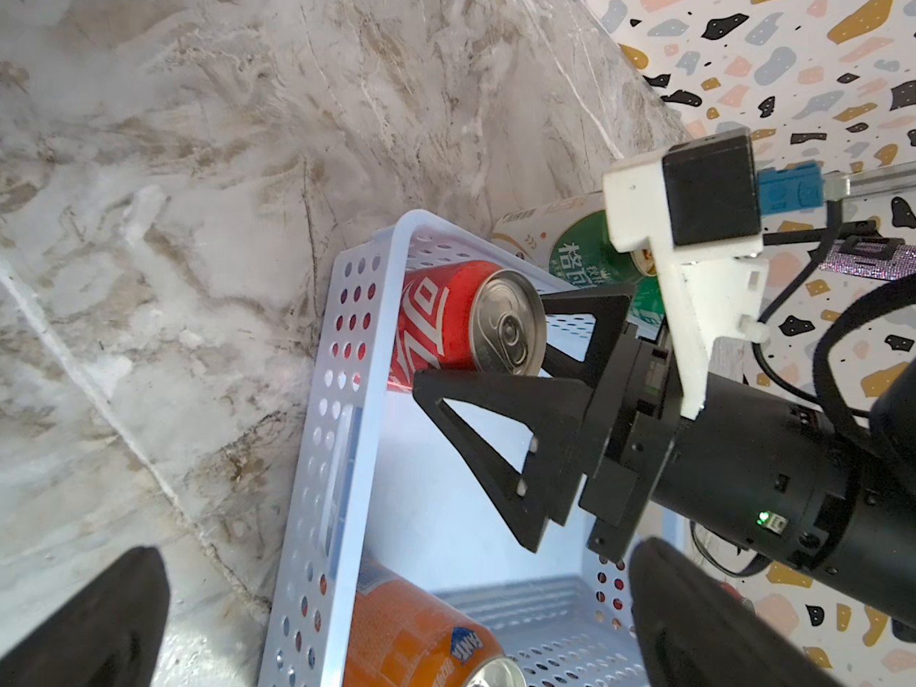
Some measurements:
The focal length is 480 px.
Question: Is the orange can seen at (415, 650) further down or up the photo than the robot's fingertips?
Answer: down

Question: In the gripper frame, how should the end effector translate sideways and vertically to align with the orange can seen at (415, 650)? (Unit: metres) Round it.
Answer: 0.01 m to the right; 0.14 m down

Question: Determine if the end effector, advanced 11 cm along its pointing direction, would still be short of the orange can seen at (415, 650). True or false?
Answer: false

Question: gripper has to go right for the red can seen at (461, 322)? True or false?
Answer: true

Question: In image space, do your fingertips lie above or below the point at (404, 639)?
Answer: above

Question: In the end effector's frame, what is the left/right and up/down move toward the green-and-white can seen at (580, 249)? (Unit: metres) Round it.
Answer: 0.12 m to the right; 0.03 m down

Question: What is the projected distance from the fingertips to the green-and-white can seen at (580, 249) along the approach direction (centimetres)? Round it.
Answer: 23 cm

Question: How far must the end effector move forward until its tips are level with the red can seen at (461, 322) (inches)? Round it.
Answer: 5 in

